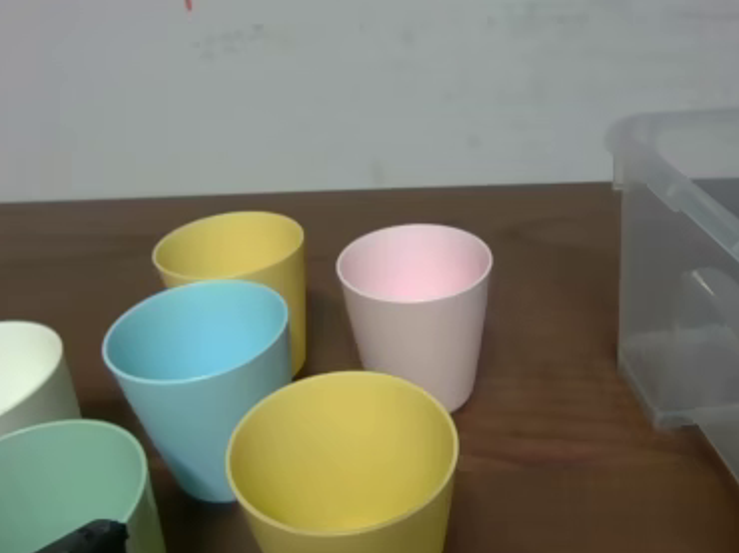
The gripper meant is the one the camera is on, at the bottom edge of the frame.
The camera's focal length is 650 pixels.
Question: how far do the fingers have to go forward to get to the yellow cup at [346, 446]
Answer: About 13.5 centimeters

Question: Looking down the gripper's axis, how far ahead of the tips is the green cup at [56, 478]?
Answer: About 11.3 centimeters

Question: Where does the yellow cup at [346, 446] sit, left or right, with respect to the gripper?
Answer: Left

Question: Lateral offset direction of the green cup at [56, 478] relative to the TCP: left or right?
Answer: Left

